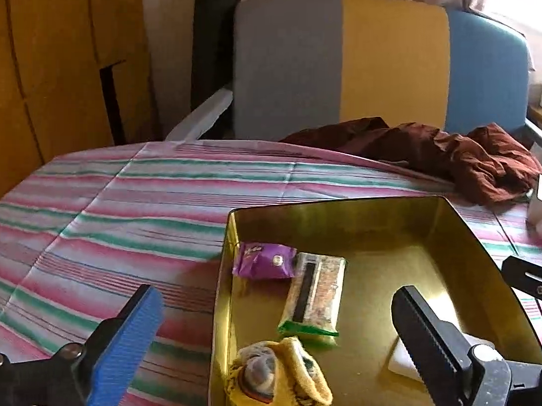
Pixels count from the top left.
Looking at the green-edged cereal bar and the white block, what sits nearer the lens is the white block.
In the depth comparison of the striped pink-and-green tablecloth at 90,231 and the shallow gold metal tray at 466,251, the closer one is the shallow gold metal tray.
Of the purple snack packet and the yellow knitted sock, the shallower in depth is the yellow knitted sock.
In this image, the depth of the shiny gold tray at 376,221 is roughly 14.9 inches.
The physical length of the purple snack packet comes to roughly 2.5 inches.
